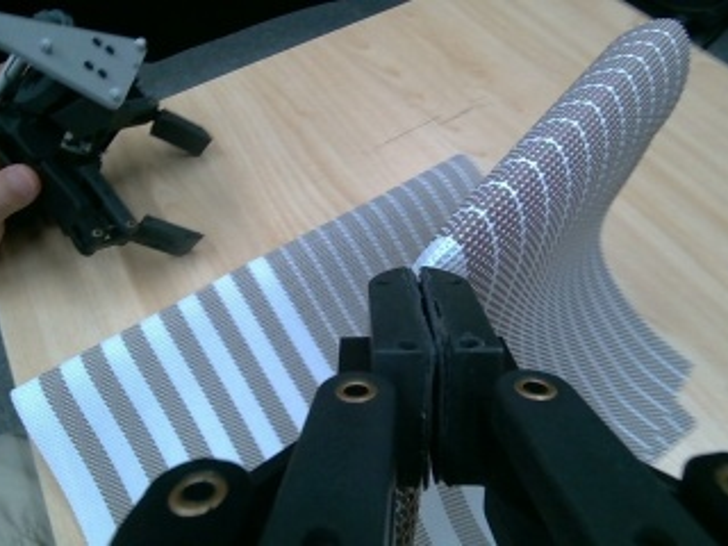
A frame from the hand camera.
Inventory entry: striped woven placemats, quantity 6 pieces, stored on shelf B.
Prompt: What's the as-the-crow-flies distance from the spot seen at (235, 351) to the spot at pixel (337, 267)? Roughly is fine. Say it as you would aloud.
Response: Eight centimetres

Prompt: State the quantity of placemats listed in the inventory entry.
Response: 6 pieces

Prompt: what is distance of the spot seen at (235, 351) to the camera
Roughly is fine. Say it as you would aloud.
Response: Twenty-nine centimetres

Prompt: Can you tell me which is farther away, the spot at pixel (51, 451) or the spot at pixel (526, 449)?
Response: The spot at pixel (51, 451)

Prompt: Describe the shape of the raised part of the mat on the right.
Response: A curved, folded-over flap.

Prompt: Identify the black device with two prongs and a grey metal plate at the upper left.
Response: It is a robotic gripper.

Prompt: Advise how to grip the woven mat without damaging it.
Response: Pinch it gently by an edge and avoid creasing it sharply.

